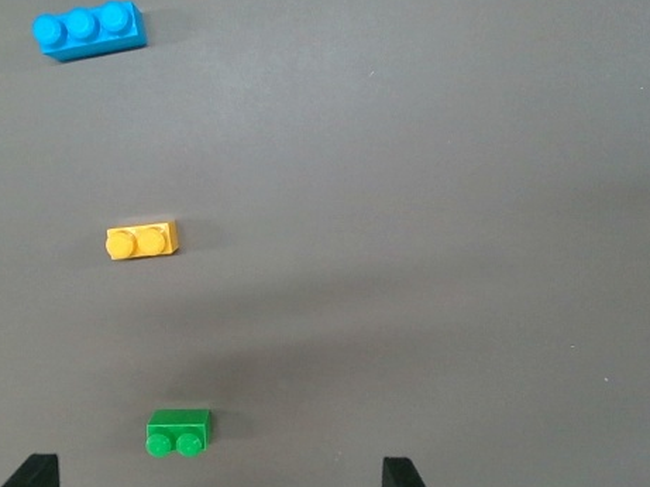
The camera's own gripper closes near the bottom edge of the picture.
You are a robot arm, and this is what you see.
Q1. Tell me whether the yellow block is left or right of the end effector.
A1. left

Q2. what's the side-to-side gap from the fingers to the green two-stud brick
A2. left by 75mm

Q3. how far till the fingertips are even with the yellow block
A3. 378mm

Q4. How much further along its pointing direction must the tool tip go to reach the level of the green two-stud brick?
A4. 400mm

